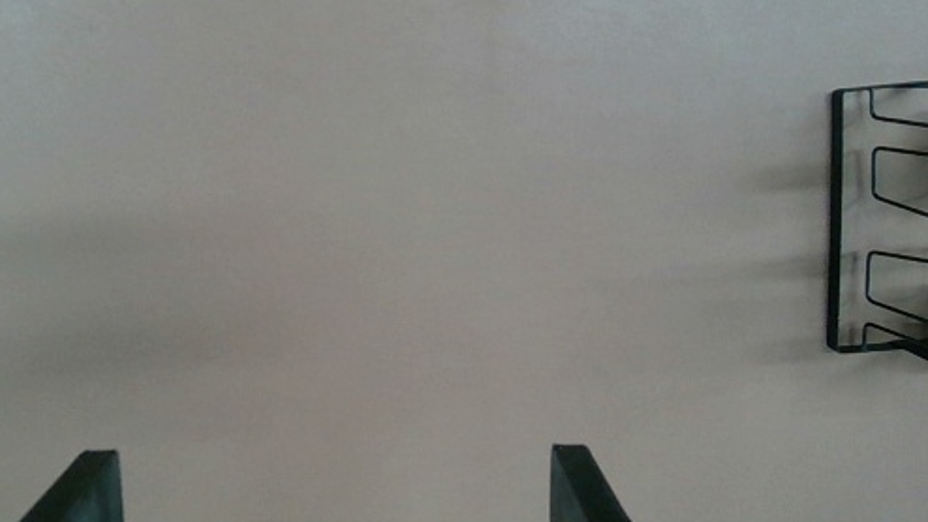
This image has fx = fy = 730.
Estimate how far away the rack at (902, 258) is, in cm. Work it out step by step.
True size ≈ 22.8 cm
Opposite edges: (903, 83), (903, 350)
Size in the image = 350 - 83 = 267 px
Depth = focal length · true size / size in the image = 730 · 22.8 / 267 = 62.3 cm
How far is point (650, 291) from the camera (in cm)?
61.5
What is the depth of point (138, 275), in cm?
59.6
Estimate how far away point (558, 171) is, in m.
0.597
